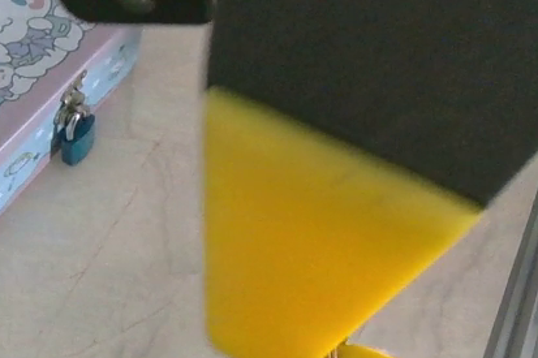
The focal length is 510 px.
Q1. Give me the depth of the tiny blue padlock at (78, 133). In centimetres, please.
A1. 29.0 centimetres

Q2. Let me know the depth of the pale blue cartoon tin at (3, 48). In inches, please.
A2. 9.5 inches

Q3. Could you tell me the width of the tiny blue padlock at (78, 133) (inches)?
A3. 0.8 inches

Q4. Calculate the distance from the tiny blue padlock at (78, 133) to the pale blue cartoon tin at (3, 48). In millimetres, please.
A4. 62 millimetres

